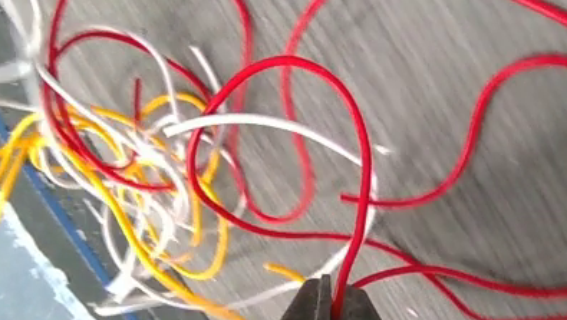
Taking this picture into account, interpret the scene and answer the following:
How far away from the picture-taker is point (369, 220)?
0.162 m

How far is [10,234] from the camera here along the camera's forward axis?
0.350 meters

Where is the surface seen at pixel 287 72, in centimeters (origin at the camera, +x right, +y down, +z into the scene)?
(0.1, -2.2, 16.0)

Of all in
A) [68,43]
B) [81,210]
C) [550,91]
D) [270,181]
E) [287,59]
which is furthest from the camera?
[81,210]

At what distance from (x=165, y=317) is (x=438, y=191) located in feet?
0.564

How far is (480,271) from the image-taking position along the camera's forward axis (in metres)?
0.145

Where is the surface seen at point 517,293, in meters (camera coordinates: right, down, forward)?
(0.055, 0.031, 0.139)

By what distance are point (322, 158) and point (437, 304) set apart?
5.0 centimetres

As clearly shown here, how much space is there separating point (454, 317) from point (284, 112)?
70mm

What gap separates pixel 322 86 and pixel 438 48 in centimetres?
3.5

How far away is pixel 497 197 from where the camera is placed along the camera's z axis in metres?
0.133

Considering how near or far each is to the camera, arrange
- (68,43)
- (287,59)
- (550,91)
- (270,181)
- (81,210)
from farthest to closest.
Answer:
(81,210), (68,43), (270,181), (287,59), (550,91)

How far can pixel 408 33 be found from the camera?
13.1 centimetres

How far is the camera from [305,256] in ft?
0.619

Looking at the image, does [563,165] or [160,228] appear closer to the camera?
[563,165]

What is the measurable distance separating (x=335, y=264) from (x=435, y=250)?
0.121ft

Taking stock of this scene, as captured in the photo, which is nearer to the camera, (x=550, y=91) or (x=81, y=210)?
(x=550, y=91)

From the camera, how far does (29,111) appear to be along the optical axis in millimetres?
270

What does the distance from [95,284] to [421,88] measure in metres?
0.221

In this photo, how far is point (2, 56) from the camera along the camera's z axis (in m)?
0.263

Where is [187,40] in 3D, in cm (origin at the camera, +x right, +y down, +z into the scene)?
(-2.6, -3.3, 18.1)

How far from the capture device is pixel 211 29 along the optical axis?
17.2 cm

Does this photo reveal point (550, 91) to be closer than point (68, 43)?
Yes
